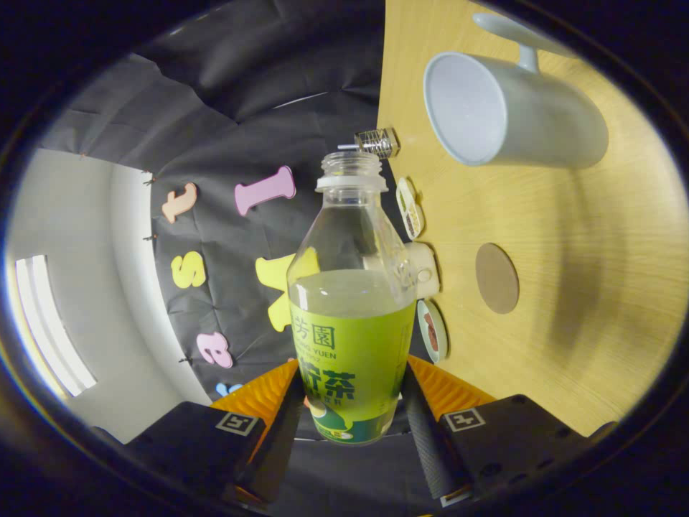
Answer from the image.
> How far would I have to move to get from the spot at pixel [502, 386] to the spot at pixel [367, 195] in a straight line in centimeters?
42.7
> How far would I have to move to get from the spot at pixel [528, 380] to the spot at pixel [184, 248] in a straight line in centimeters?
134.4
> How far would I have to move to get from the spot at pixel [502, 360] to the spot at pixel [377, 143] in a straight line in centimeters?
61.5
